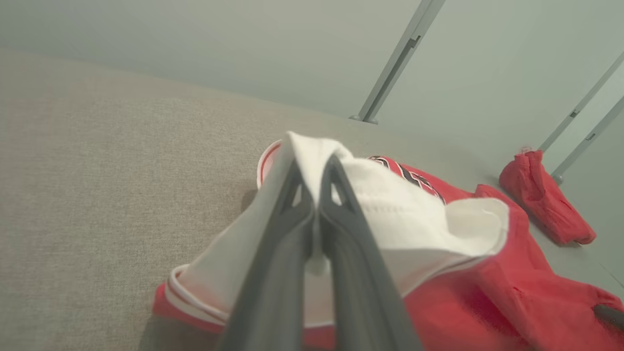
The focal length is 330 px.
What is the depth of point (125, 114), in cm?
29.5
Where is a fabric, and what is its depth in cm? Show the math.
Pixel: (527, 180)
Edge pixels: (514, 157), (569, 241)
Size in the image = sqrt((569 - 514)^2 + (241 - 157)^2) = 100 px
Real size: about 14.4 cm
Distance from the camera = focal length * real size / size in the image = 330 * 14.4 / 100 = 47.5 cm
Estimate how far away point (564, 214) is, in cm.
47.4
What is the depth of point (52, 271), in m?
0.166
